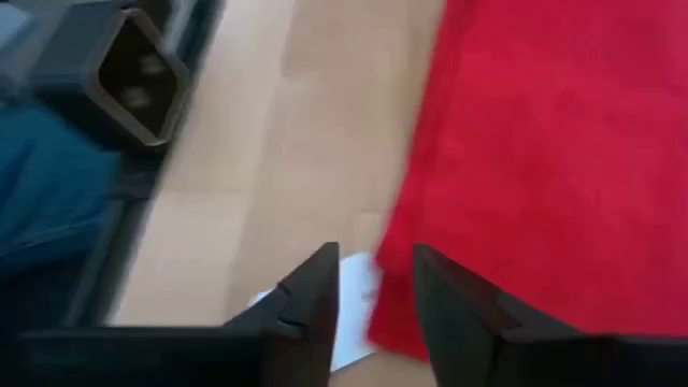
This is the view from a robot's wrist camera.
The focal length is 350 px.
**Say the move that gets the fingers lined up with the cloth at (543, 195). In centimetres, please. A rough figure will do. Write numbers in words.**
Right: seven centimetres, up: one centimetre

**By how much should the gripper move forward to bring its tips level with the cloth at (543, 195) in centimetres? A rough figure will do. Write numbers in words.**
Four centimetres

